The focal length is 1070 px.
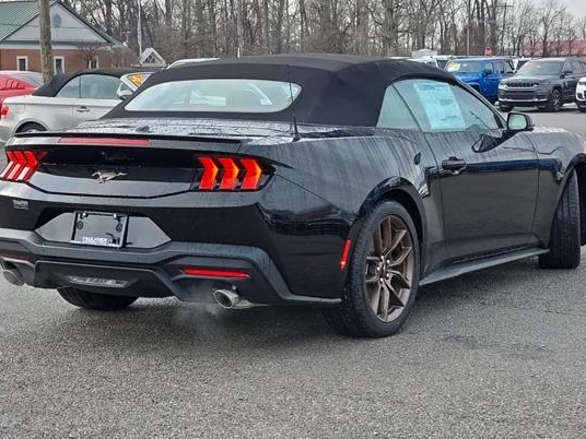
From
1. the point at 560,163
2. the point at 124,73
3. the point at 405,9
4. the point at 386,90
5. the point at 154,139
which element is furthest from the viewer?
the point at 405,9

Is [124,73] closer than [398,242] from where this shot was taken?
No

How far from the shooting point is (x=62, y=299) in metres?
6.49

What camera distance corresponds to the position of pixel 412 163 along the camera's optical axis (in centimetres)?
567

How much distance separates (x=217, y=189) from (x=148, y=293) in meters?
0.62

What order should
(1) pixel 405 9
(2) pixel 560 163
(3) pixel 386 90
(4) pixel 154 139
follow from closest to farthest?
(4) pixel 154 139 → (3) pixel 386 90 → (2) pixel 560 163 → (1) pixel 405 9

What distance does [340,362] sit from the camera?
497 cm

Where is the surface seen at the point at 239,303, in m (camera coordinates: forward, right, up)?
(4.89, -0.24, -0.38)

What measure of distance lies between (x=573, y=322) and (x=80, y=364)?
2.66m

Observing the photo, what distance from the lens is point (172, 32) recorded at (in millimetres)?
69397

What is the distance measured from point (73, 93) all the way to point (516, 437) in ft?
45.9

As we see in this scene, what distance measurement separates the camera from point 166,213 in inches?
191

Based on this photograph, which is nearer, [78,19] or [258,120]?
[258,120]

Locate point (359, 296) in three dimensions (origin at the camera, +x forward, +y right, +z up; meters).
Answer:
(5.21, 0.32, -0.38)

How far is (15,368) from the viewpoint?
492 centimetres

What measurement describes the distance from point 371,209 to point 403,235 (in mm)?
387

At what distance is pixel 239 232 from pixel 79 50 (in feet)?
235

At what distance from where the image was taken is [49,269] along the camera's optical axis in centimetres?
518

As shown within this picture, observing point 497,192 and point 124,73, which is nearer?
point 497,192

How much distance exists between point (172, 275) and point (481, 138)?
2433 mm

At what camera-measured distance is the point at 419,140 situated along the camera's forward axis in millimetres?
5853

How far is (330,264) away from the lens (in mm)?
5061

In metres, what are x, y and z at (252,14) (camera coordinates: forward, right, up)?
(76.16, -2.92, 14.62)
